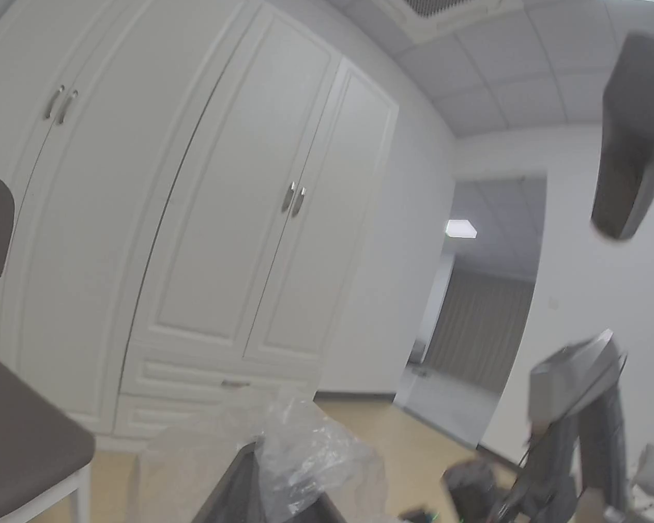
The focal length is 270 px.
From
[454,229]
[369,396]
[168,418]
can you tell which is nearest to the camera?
[168,418]

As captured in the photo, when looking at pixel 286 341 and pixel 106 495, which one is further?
pixel 286 341

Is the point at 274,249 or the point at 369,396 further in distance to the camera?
the point at 369,396

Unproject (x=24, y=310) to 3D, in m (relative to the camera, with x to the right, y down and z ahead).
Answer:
(-0.807, 0.096, 0.426)

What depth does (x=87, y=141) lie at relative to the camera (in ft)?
1.738

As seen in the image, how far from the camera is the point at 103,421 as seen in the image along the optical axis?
0.559 m

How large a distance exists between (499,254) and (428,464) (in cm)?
512.3

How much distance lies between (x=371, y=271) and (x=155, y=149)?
1.673m

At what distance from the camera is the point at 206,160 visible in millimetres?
756

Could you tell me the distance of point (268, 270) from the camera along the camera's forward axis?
3.013ft

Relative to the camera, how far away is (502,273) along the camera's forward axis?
602.0cm

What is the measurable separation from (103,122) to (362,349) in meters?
2.100

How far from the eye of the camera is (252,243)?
87.5cm

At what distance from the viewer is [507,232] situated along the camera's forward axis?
435.7 centimetres

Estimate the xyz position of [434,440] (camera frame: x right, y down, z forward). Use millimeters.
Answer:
(904, 1323, 1775)

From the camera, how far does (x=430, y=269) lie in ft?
8.587

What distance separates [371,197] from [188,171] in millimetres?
776

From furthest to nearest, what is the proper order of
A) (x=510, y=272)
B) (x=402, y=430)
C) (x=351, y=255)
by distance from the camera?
(x=510, y=272) > (x=402, y=430) > (x=351, y=255)

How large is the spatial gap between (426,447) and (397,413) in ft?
1.928

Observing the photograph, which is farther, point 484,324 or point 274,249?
point 484,324

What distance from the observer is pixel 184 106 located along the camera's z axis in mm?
699

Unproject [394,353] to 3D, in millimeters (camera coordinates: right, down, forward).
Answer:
(640, 818, 2390)

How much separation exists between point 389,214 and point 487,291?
17.204 ft
